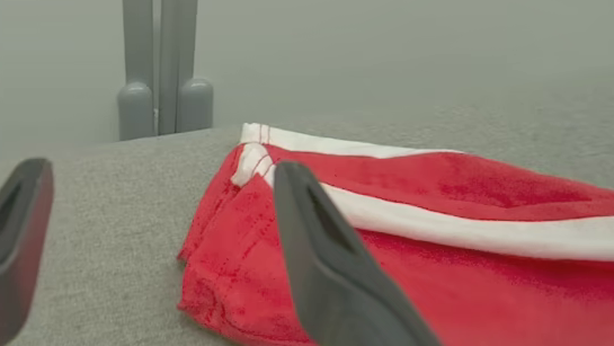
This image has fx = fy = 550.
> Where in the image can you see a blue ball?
I can't find the blue ball in this picture.
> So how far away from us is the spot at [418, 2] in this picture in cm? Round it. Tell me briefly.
Maybe 68 centimetres.
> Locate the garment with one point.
[553, 325]
